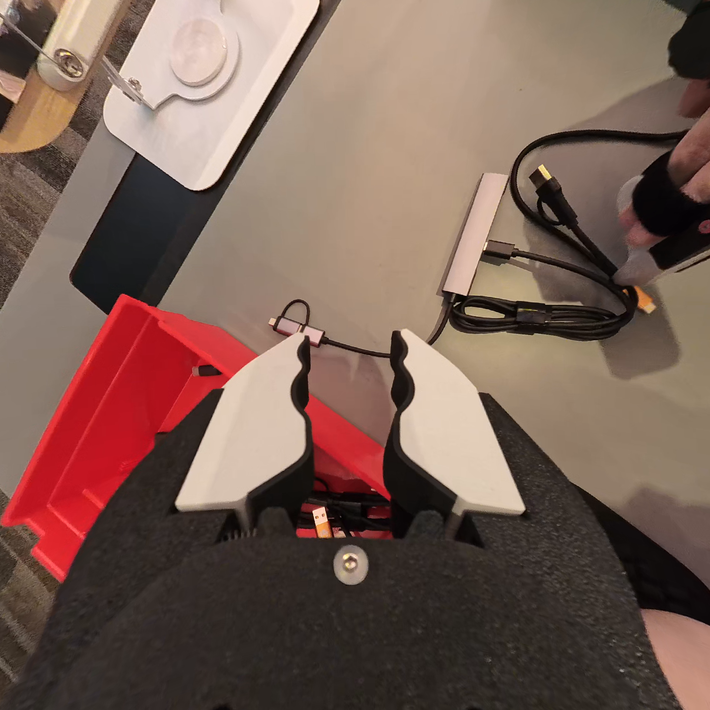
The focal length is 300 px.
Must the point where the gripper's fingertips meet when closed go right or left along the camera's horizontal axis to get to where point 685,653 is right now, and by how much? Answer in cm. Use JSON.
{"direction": "right", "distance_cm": 22.5}

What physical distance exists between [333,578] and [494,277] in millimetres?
263

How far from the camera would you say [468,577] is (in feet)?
0.157

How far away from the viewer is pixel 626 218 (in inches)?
7.29

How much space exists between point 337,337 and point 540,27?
304 mm

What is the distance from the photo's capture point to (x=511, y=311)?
0.811 ft

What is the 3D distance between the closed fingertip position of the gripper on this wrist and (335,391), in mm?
149

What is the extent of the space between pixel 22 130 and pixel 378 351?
27.6 centimetres

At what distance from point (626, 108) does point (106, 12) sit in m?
0.355

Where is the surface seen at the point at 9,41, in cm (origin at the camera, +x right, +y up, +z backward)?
(-18.2, 16.5, -15.7)

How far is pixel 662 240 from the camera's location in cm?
16.5

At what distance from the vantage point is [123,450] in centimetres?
29.4

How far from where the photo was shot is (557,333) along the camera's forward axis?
0.245 m

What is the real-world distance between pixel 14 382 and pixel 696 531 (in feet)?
2.299

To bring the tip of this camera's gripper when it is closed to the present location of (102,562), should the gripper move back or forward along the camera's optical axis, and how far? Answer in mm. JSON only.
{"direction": "back", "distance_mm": 92}

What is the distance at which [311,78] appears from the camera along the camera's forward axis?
28.2cm

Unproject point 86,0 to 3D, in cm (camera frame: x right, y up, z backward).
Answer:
(-14.2, 18.8, -15.7)

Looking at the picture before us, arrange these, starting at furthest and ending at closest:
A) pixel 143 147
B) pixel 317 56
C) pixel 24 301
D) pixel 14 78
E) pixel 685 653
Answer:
pixel 24 301, pixel 143 147, pixel 317 56, pixel 685 653, pixel 14 78

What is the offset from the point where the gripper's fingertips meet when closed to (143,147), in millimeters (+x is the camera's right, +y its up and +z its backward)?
(-223, 211, -172)

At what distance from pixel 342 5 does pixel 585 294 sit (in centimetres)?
33.9

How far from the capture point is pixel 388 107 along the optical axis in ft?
0.883

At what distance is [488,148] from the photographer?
254mm

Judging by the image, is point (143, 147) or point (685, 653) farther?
point (143, 147)

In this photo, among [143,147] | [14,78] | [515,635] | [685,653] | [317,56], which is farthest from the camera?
[143,147]

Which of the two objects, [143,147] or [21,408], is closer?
[143,147]

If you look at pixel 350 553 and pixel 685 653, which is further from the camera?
pixel 685 653

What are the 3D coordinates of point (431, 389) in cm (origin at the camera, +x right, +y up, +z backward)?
(2.4, -1.1, -9.3)
